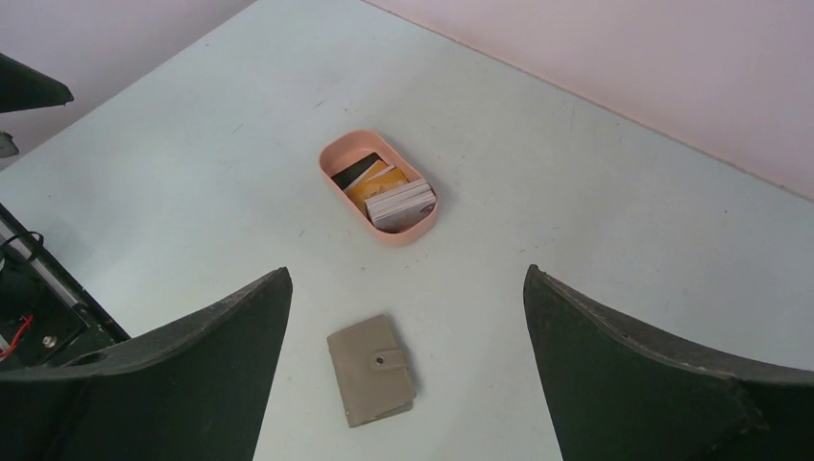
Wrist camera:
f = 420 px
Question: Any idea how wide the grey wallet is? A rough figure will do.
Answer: 8 centimetres

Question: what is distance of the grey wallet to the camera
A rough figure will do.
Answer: 46 centimetres

